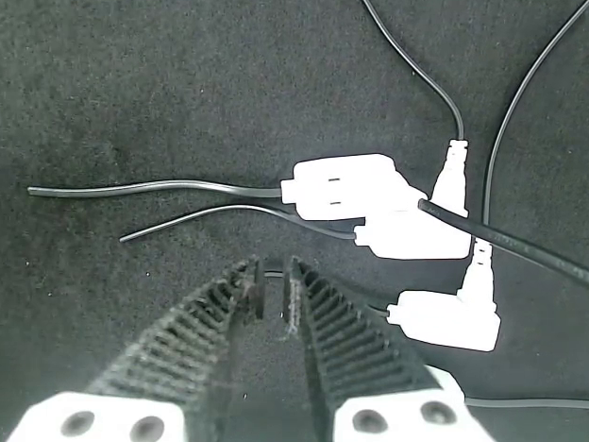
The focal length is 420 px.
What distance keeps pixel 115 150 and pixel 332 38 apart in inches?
5.12

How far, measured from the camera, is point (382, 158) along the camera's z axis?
225mm

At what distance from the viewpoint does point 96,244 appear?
24.5 cm

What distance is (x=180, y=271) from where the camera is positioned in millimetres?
250

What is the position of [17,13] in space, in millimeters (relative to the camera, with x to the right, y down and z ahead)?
(-139, -104, 216)

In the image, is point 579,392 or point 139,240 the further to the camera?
point 579,392

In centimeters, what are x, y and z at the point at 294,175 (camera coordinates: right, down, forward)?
(0.0, -2.6, 23.8)

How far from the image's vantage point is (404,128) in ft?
0.771

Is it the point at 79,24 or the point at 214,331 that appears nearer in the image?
the point at 214,331

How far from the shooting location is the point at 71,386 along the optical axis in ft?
0.869

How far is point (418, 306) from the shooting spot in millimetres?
252

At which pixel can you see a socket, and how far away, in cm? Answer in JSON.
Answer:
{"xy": [341, 182], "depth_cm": 21.9}

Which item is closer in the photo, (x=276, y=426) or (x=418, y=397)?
(x=418, y=397)

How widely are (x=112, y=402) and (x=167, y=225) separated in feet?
0.569

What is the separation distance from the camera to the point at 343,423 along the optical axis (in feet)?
0.244

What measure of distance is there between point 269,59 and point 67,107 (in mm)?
109

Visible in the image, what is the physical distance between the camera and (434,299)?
254mm

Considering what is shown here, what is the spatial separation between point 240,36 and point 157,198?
98 millimetres
